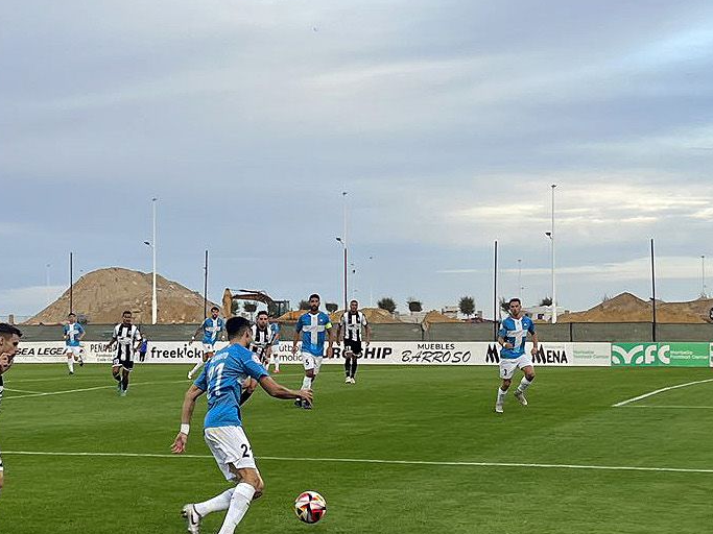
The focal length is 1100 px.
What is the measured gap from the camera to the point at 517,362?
22.8m

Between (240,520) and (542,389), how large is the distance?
21263 mm

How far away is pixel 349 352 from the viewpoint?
33.5 metres

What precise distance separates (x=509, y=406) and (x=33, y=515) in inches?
577

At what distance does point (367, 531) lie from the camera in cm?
966

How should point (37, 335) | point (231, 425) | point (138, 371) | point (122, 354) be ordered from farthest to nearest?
point (37, 335) > point (138, 371) > point (122, 354) > point (231, 425)

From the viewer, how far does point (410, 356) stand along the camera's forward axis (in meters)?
53.4

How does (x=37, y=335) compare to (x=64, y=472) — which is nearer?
(x=64, y=472)

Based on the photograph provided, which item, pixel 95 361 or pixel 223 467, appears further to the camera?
pixel 95 361

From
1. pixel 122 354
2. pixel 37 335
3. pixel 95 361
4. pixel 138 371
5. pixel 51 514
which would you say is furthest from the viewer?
pixel 37 335

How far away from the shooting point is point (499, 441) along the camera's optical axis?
55.5 feet

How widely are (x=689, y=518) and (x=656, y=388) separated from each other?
20.5 metres

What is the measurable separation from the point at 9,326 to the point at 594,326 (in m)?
59.0

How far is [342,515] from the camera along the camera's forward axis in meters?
10.5

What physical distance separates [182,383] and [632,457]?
840 inches

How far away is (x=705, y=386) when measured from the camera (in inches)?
1193

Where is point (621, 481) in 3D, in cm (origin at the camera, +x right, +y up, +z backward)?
(307, -249, -1255)

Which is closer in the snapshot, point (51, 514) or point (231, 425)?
point (231, 425)

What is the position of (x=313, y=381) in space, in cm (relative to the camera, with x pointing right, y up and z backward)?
(-124, -336, -3250)

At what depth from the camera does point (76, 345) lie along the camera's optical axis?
42.4 m

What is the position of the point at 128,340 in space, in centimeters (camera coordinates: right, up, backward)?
(-596, -194, -2956)

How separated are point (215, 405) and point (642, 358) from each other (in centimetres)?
4173

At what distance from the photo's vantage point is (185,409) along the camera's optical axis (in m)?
10.3
